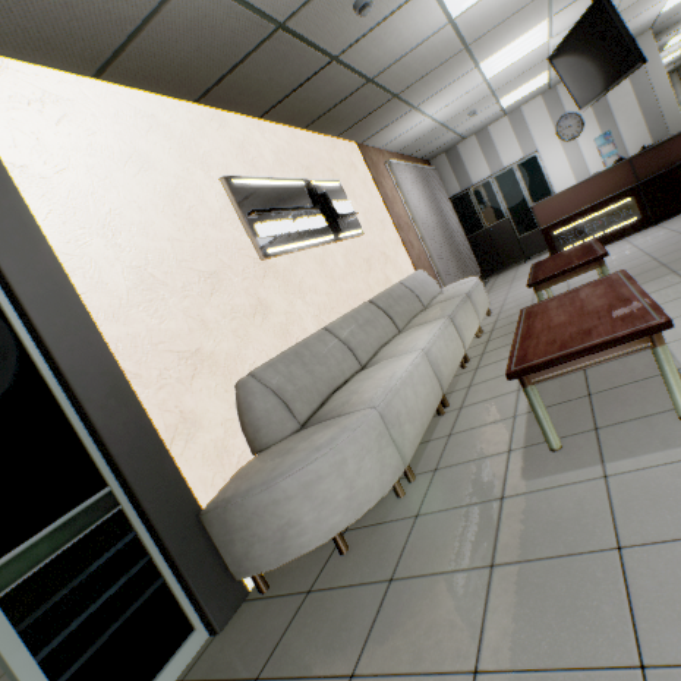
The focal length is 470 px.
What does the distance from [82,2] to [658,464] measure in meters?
3.70

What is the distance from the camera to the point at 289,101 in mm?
4935

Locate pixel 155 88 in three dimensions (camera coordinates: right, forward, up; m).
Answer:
(-1.38, 3.65, 1.88)

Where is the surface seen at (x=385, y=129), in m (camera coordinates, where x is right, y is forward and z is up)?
(0.73, 7.51, 3.31)

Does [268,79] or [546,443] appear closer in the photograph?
[546,443]

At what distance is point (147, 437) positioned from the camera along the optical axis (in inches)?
99.3

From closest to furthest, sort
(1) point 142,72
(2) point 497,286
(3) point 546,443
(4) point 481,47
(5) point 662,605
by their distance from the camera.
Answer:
(5) point 662,605
(3) point 546,443
(1) point 142,72
(4) point 481,47
(2) point 497,286

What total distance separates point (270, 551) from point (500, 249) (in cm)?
1042

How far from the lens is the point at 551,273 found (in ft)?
15.9

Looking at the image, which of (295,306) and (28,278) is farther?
(295,306)

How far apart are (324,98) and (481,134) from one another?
24.3ft

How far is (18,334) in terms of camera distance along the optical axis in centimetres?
228

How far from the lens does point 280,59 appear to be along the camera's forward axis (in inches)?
161

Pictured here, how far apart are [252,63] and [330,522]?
142 inches

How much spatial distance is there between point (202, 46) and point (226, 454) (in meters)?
2.85

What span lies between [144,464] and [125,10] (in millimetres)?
2567

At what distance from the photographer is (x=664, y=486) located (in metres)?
1.89

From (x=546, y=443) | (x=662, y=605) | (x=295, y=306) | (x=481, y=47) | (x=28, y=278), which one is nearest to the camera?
(x=662, y=605)

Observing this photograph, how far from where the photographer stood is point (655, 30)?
9858 millimetres

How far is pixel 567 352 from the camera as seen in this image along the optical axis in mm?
2365

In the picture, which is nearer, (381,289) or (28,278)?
(28,278)

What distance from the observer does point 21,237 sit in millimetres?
2383

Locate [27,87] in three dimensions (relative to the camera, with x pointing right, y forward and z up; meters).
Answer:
(-1.78, 2.79, 1.44)
